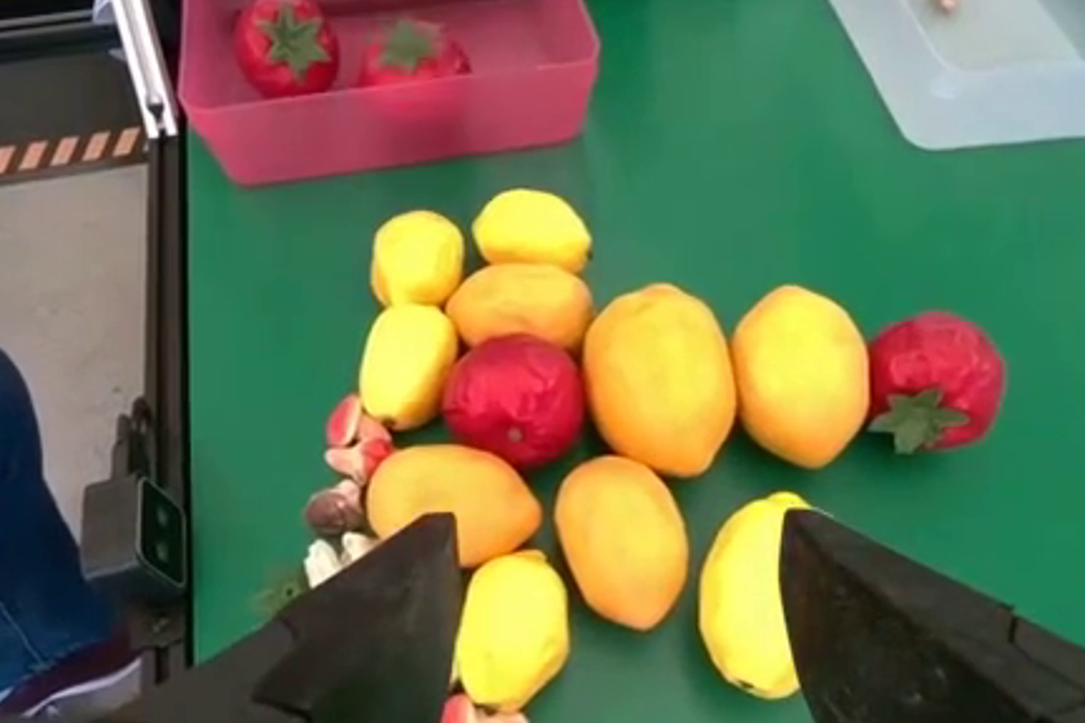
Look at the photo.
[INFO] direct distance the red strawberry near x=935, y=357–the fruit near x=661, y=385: 141 mm.
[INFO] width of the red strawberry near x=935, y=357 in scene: 63 mm.
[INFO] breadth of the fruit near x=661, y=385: 71 mm.
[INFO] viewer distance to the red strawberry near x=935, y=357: 408 mm.
